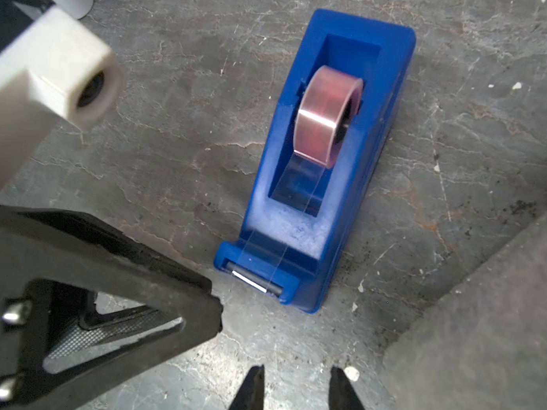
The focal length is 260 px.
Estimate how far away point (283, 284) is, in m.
0.123
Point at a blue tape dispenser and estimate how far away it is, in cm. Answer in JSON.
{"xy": [338, 104], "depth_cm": 12.0}
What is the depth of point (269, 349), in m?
0.180
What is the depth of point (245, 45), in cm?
23.2
